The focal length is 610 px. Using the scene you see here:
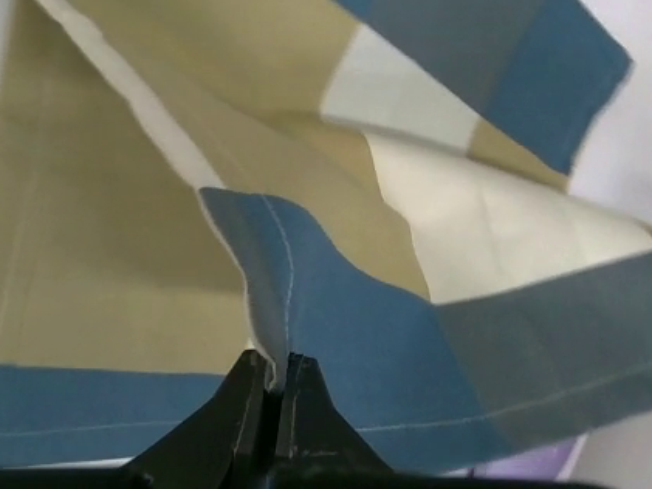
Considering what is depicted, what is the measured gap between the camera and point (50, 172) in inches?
10.45

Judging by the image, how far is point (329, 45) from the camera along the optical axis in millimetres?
346

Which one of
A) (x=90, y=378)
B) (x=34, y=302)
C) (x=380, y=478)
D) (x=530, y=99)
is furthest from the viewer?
(x=530, y=99)

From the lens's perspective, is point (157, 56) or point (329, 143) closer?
point (157, 56)

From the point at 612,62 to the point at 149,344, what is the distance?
1.548ft

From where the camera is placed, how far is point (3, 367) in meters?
0.274

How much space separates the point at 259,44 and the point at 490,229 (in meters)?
0.219

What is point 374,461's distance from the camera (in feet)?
0.264

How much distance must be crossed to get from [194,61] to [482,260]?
0.250m

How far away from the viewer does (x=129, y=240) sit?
29.8 cm

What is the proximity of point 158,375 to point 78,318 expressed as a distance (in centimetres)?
5.8

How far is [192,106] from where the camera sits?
295mm

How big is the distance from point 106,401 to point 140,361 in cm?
2.7

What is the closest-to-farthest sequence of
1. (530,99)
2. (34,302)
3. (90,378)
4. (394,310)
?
(34,302) < (90,378) < (394,310) < (530,99)

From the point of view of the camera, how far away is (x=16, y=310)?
271 millimetres

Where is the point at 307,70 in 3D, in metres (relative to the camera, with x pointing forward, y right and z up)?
(0.340, -0.010, 0.094)

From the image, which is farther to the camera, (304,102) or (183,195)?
(304,102)

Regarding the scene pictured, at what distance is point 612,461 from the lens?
88.0 cm

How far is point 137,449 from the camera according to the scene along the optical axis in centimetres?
32.7

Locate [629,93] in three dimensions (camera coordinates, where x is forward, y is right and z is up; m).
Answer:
(0.600, 0.288, 0.142)

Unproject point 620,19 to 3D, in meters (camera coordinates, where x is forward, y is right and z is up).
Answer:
(0.547, 0.251, 0.192)

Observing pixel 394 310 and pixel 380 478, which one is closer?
pixel 380 478

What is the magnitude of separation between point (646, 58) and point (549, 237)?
0.264 meters
